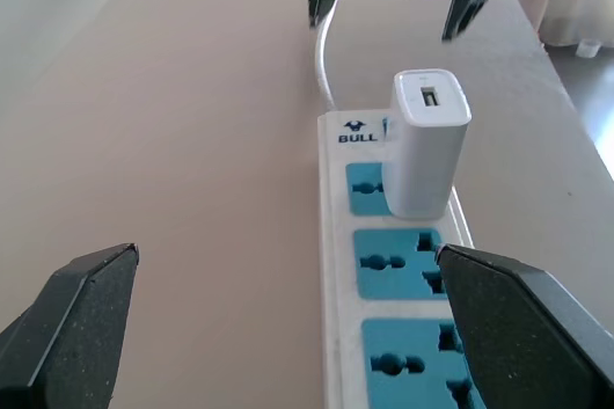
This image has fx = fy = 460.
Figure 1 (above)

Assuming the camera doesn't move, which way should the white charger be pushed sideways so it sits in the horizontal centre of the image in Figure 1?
left
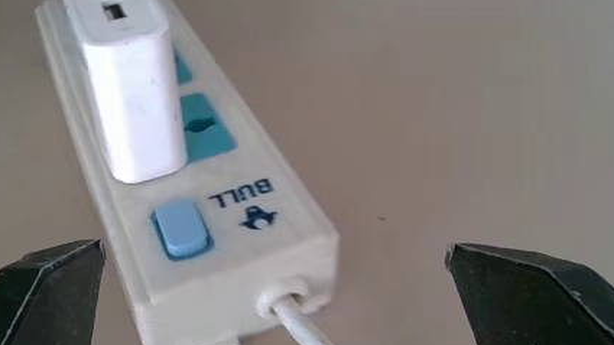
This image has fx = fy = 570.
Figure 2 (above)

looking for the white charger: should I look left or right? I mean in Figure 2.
left
